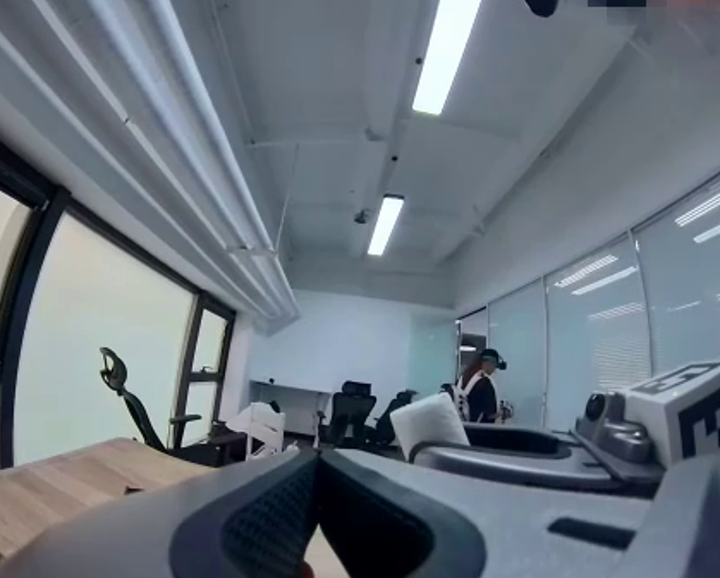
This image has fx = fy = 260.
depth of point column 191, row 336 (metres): 2.161
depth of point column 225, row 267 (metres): 2.245
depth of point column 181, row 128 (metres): 0.858
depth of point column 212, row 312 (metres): 2.598
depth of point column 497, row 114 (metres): 2.117
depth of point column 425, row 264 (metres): 4.904
